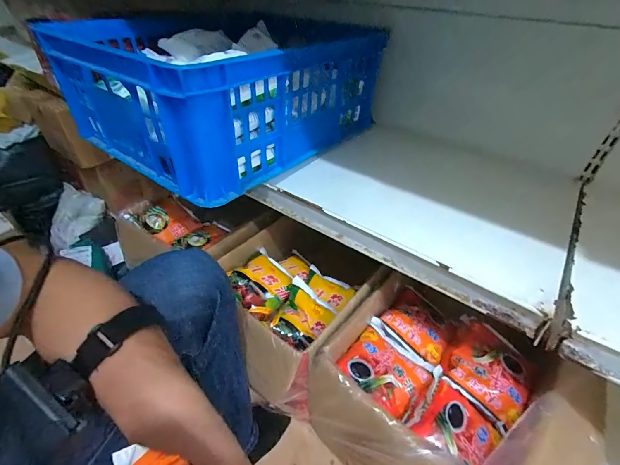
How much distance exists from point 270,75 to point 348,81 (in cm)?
23.1

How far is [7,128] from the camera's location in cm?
99.8

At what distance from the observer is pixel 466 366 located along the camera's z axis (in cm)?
48.7

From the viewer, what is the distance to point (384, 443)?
38.6 cm

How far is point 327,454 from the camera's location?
688 mm

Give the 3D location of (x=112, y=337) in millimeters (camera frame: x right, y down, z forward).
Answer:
(-161, 86, 262)

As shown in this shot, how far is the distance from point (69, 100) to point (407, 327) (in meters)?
0.70

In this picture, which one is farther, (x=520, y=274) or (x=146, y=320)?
(x=520, y=274)

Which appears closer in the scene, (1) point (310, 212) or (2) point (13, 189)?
(1) point (310, 212)

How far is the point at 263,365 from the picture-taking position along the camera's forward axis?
485 mm

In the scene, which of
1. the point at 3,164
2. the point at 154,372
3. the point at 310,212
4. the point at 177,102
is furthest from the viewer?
the point at 3,164

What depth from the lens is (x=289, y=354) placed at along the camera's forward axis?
1.532ft

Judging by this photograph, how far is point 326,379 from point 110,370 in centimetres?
27.2

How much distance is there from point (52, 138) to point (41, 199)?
251 mm

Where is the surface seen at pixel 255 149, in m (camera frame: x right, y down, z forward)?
(-0.082, -0.125, 0.480)

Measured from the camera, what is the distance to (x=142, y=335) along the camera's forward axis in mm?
269

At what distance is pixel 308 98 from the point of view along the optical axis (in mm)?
535

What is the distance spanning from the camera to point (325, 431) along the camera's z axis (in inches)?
18.02

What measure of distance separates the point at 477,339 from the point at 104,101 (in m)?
0.70

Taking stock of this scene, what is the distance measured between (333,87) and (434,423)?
0.55 metres

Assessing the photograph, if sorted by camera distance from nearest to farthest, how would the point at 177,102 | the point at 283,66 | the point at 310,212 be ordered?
the point at 177,102, the point at 283,66, the point at 310,212

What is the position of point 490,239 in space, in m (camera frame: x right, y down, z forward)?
(0.253, 0.010, 0.450)

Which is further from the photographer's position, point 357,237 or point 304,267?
point 304,267
